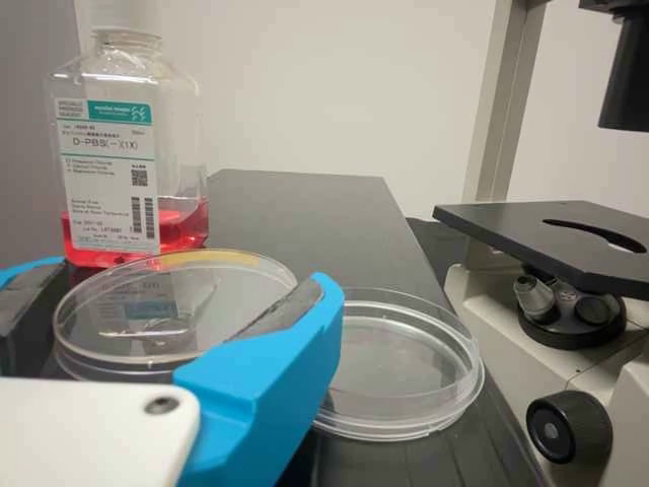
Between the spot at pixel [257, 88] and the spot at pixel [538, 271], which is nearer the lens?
spot at pixel [538, 271]

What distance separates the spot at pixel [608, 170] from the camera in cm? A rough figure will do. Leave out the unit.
105

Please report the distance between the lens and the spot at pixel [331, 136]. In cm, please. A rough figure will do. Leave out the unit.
104

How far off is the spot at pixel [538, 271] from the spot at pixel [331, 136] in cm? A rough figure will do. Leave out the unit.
76

